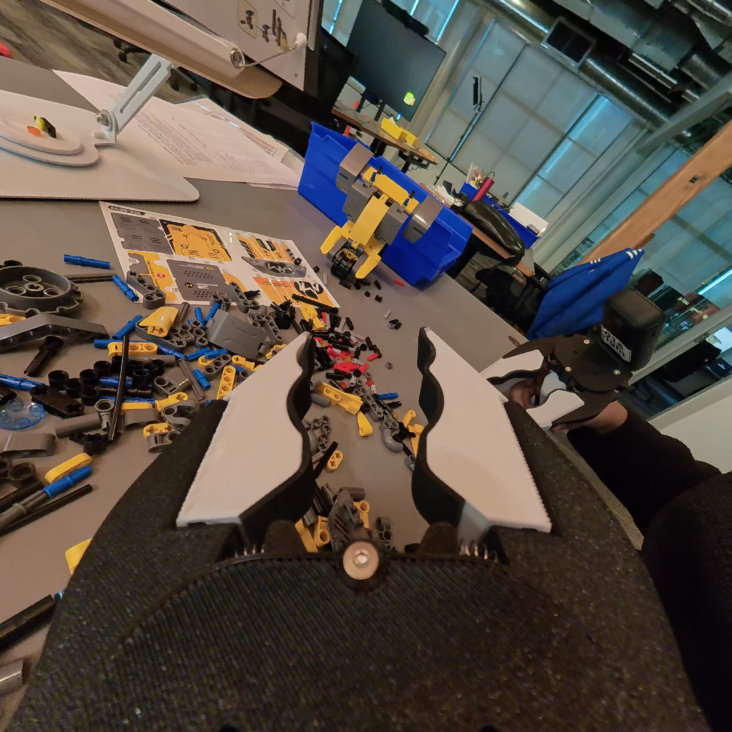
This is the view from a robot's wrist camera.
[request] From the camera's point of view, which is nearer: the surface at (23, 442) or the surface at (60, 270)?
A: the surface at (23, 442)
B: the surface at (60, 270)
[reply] A
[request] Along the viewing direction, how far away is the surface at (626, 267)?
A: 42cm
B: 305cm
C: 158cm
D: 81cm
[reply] C
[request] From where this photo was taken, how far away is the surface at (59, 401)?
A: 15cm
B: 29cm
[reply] A
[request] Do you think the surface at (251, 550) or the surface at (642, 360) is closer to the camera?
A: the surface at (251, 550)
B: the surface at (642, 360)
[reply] A
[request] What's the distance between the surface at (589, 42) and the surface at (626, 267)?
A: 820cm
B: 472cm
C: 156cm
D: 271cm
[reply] B
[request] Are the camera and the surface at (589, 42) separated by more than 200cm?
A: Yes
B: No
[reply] A
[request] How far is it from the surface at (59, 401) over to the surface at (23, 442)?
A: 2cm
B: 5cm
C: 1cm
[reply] A
